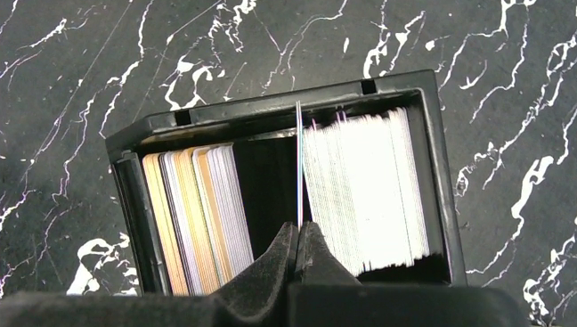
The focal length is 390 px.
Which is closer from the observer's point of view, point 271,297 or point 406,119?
point 271,297

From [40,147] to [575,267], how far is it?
15.27 inches

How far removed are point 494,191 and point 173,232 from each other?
221 millimetres

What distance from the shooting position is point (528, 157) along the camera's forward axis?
0.882 feet

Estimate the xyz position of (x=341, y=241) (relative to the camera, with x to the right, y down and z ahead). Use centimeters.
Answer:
(2.9, 4.3, 21.0)

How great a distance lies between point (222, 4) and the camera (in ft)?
0.86

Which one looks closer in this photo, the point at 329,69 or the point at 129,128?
the point at 129,128

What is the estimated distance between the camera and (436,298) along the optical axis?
32mm

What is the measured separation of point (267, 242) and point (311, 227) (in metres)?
0.09

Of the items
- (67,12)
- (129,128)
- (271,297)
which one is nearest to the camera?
(271,297)

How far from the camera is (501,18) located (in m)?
0.27

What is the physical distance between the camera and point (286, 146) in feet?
0.73

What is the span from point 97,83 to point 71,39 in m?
0.03

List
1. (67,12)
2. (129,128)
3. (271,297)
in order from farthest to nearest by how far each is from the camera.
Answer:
(67,12) → (129,128) → (271,297)

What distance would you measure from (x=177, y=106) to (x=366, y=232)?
5.80 inches

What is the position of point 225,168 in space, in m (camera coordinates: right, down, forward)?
(-0.035, 0.003, 0.221)

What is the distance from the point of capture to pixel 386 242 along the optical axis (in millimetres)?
211

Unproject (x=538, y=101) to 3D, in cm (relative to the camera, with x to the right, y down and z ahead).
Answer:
(18.2, -4.6, 26.9)

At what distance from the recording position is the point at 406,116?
0.699ft

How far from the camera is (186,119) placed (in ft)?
0.62

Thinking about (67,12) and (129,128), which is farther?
(67,12)

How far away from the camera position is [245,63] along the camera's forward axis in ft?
0.86

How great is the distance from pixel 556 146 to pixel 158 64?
11.31 inches
